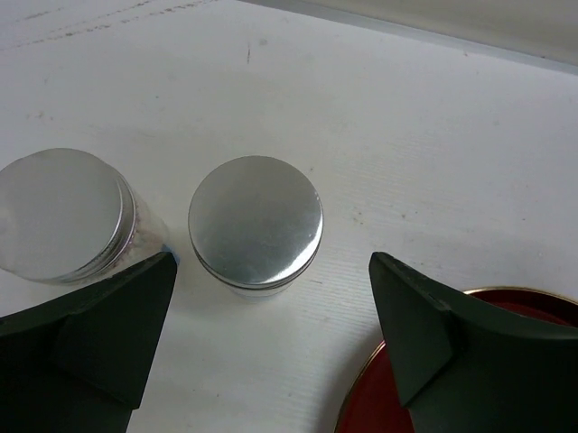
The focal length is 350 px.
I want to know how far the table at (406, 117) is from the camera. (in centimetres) Roughly 34.2 centimetres.
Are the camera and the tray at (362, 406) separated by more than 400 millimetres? No.
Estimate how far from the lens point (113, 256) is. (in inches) Roughly 5.9 inches from the viewpoint.
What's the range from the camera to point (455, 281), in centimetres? The camera is 30.1 centimetres from point (455, 281).
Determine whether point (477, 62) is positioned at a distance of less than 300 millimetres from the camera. No.
